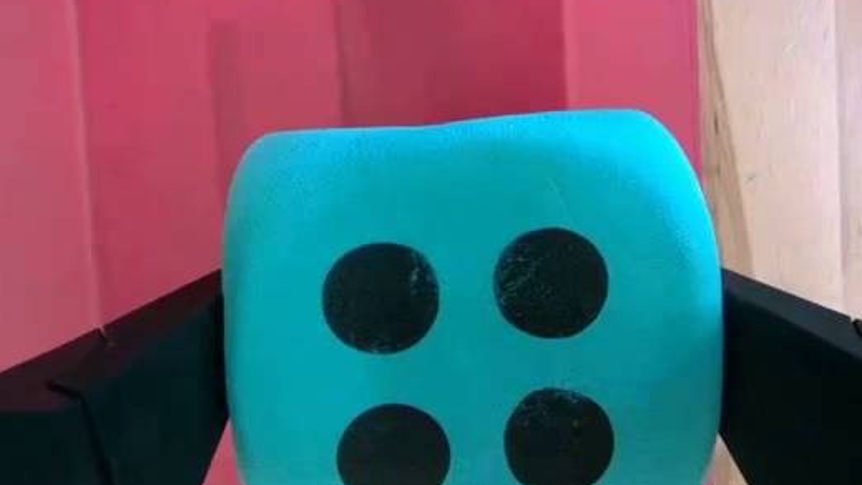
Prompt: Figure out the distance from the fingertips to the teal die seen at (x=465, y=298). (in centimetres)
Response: Roughly 3.3 centimetres

